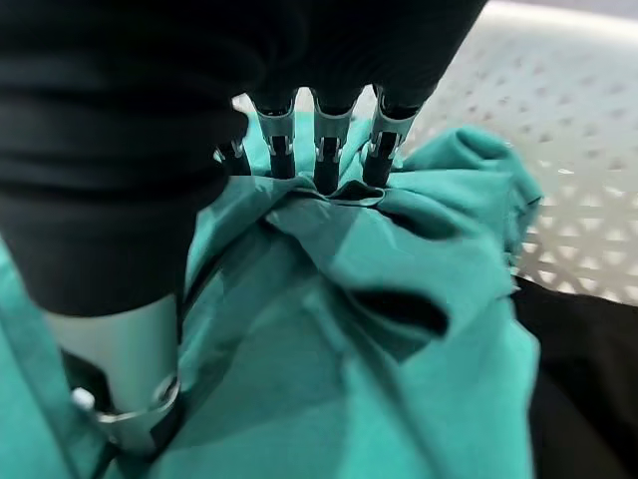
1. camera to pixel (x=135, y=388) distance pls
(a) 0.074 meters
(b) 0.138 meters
(a) 0.074 meters
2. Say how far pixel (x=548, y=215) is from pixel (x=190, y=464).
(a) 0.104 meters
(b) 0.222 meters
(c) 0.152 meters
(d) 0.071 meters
(b) 0.222 meters
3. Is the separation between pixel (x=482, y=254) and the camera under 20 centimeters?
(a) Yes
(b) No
(a) Yes
